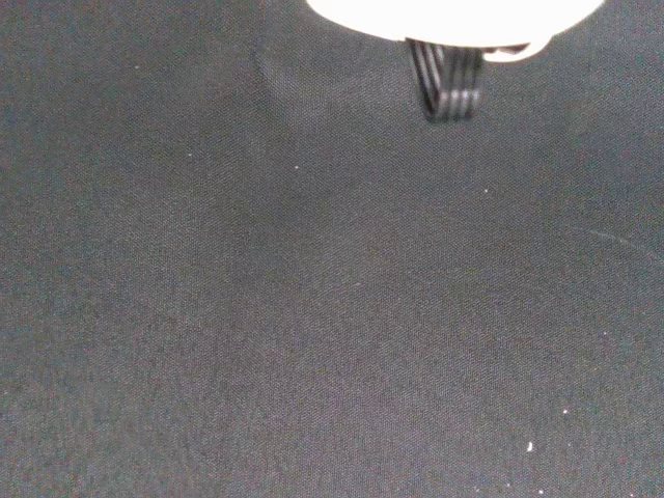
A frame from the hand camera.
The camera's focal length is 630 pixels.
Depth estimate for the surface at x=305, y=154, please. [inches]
Roughly 8.4 inches
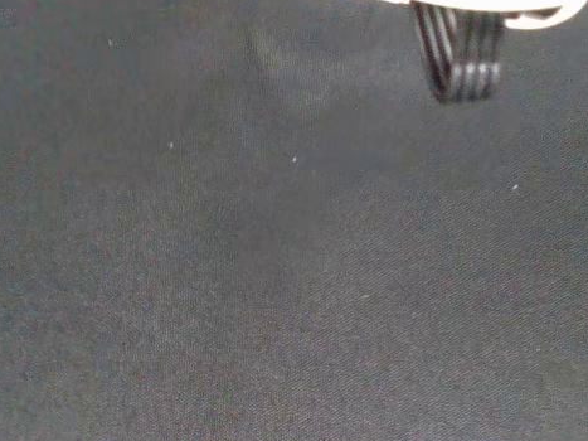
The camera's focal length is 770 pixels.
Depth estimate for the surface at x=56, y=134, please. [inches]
Roughly 8.8 inches
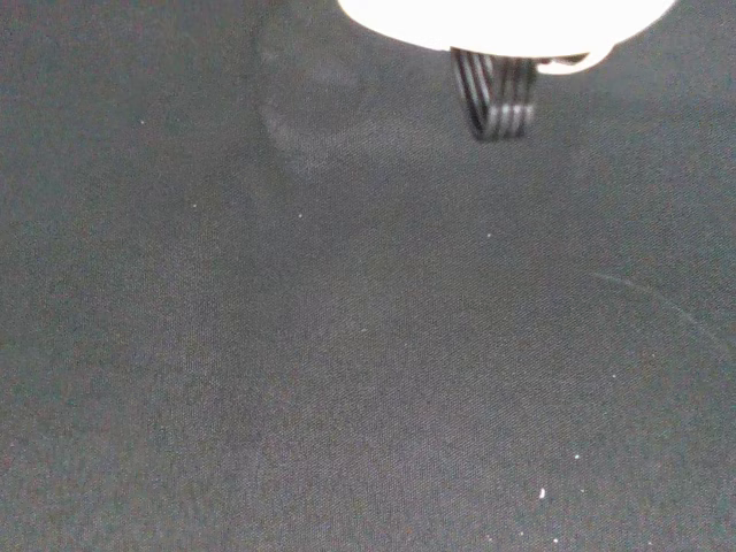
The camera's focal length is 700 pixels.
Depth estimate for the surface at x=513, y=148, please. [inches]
Roughly 9.6 inches
